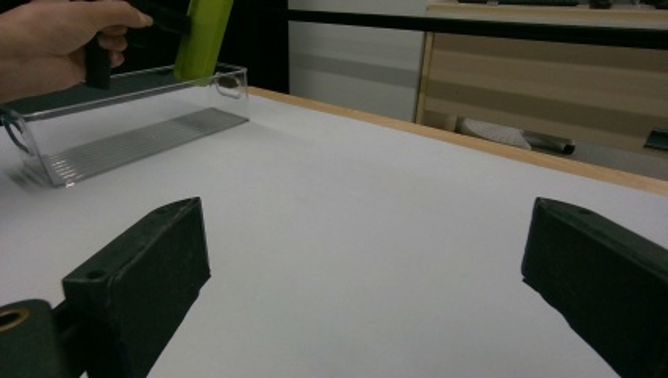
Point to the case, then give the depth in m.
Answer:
(199, 32), 0.433 m

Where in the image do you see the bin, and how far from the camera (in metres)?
(118, 145), 0.364 metres

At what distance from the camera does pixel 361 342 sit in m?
0.189

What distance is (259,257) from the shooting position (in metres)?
0.248

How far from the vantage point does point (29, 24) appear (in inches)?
11.78

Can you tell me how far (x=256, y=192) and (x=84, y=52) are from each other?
25.3 centimetres

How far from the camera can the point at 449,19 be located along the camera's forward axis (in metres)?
1.041

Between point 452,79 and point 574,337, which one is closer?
point 574,337

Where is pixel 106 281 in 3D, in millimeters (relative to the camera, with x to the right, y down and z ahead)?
(-39, 16, 59)

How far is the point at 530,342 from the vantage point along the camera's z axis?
0.620ft

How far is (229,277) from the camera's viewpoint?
0.757 ft

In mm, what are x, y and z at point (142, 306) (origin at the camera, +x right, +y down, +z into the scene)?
(-38, 23, 67)

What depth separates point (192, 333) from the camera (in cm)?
19.3

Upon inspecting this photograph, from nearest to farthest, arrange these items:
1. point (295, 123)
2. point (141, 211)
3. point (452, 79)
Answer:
point (141, 211) → point (295, 123) → point (452, 79)

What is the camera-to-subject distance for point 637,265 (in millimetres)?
63

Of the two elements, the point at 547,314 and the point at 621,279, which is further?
the point at 547,314

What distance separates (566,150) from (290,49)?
1587 mm

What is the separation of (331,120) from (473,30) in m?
0.752

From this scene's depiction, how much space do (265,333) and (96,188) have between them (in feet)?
0.826
